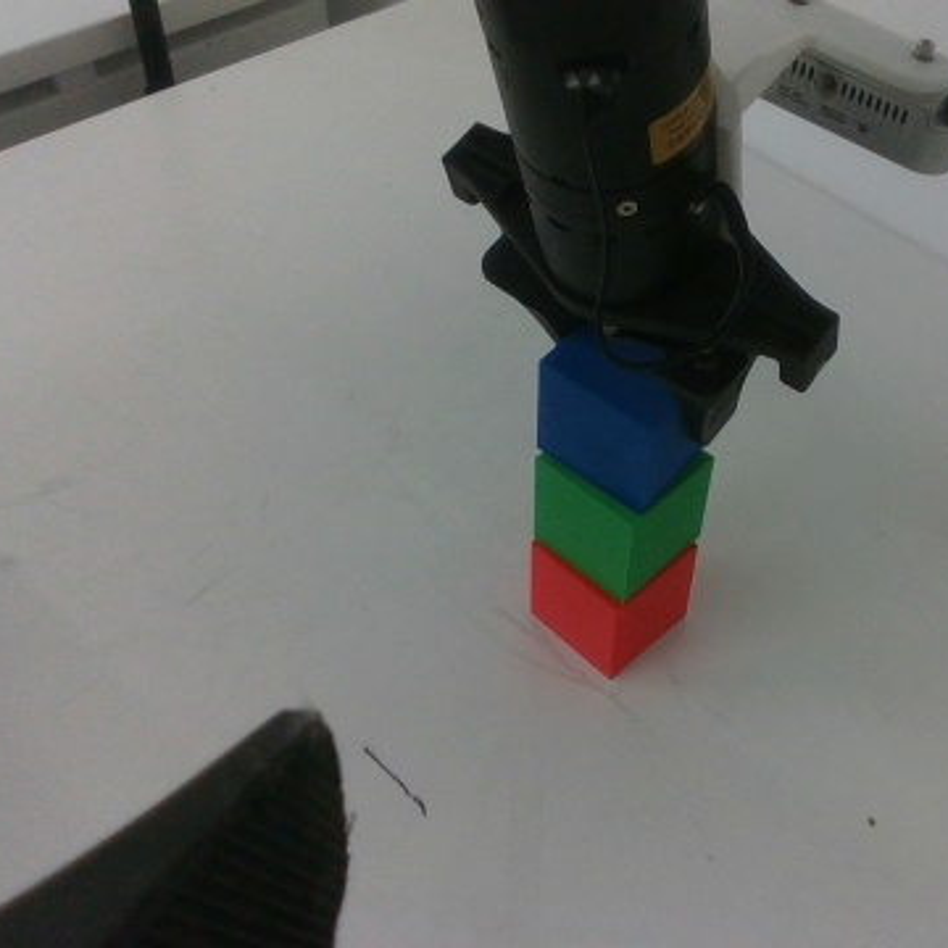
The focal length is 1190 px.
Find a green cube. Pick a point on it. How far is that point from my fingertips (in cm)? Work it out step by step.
Where the fingertips would meet: pixel (701, 801), depth ≈ 11.9 cm
Green cube: pixel (620, 543), depth ≈ 45.1 cm
Ahead = object depth - fingertip depth = 45.1 - 11.9 = 33.2 cm
Right of the fingertips ≈ -1.0 cm
Down from the fingertips ≈ -0.8 cm
Straight-line distance = √(ahead² + right² + down²) = √(33.2² + (-1.0)² + (-0.8)²) = 33.2 cm
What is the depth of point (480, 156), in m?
0.38
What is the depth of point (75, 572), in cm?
51.5
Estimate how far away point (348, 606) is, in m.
0.52
